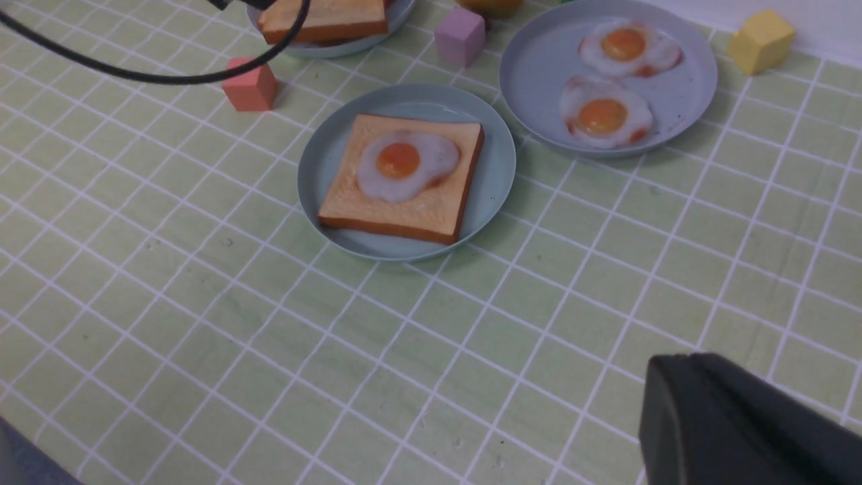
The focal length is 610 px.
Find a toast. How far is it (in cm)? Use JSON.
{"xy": [423, 217], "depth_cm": 48.3}
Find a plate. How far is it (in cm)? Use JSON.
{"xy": [423, 102], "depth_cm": 56.3}
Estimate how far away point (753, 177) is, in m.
0.487
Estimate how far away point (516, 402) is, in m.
0.420
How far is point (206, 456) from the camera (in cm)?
42.8
